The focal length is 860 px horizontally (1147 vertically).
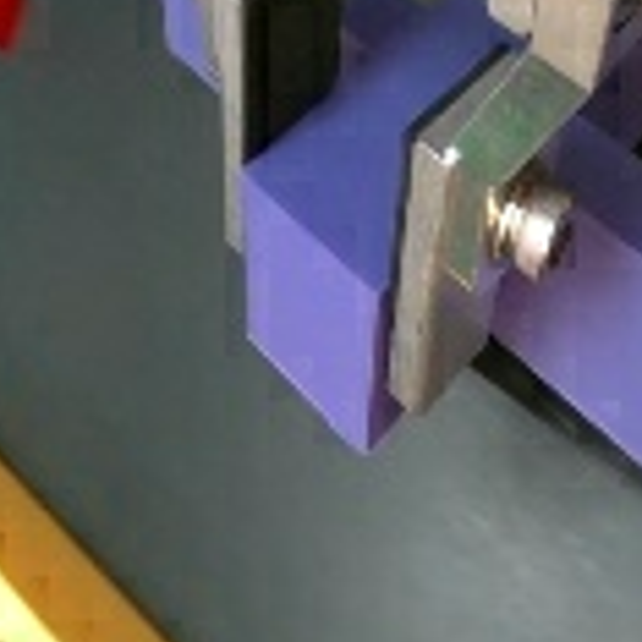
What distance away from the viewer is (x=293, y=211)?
0.149 m

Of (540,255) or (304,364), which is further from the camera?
(304,364)

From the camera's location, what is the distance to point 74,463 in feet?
1.105

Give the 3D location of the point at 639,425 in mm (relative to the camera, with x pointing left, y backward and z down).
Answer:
(-58, -157, 14)

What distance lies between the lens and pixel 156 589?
31.4 centimetres

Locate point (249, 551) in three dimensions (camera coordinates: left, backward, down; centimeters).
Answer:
(2.5, -29.9, 6.1)

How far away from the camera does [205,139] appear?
1.073ft

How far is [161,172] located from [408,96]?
0.184 meters

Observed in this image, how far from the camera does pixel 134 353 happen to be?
0.330m

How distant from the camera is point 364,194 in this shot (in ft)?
0.504

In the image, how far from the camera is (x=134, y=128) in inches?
13.46

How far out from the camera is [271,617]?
0.960ft

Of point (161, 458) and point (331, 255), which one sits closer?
point (331, 255)

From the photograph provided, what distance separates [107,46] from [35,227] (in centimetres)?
6.3

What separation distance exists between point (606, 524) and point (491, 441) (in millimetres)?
39

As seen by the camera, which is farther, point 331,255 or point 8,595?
point 8,595

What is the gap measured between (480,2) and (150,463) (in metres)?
0.191

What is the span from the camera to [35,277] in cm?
35.6

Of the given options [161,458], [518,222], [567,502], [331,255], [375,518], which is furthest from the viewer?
[161,458]

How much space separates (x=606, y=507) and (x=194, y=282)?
157mm

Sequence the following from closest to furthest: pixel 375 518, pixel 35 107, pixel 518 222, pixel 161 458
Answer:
pixel 518 222 < pixel 375 518 < pixel 161 458 < pixel 35 107

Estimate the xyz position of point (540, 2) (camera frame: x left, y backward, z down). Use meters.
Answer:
(-0.027, -0.112, -0.030)

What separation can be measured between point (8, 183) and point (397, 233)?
0.883 ft
